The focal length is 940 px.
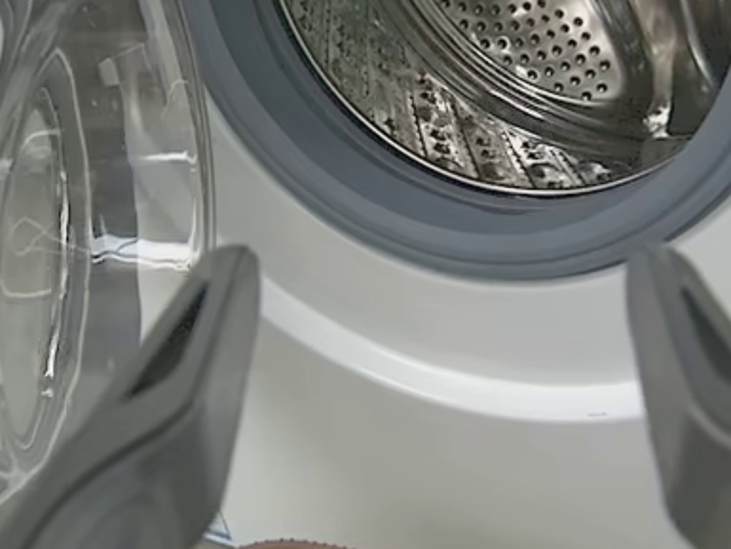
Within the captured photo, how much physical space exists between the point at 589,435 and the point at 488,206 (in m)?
0.14

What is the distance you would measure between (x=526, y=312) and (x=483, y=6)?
418mm

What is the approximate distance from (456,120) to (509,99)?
0.208ft

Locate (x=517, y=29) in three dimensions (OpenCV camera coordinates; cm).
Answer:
(13.8, -22.4, 84.1)

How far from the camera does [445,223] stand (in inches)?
21.05

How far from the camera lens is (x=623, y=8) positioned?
0.79 m

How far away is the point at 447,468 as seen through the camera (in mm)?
595

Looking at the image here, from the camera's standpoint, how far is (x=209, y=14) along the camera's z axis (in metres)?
0.52

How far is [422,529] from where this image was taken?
2.106 ft

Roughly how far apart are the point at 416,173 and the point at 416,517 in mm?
232

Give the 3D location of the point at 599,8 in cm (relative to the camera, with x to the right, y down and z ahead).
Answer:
(20.2, -23.1, 79.5)

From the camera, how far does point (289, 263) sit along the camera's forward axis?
589 millimetres

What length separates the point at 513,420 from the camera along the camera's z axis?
546 mm

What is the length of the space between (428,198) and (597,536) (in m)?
0.23

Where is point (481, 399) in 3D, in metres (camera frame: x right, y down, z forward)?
(0.068, 0.073, 0.557)

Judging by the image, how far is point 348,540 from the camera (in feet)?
2.27

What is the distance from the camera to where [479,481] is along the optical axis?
589 millimetres
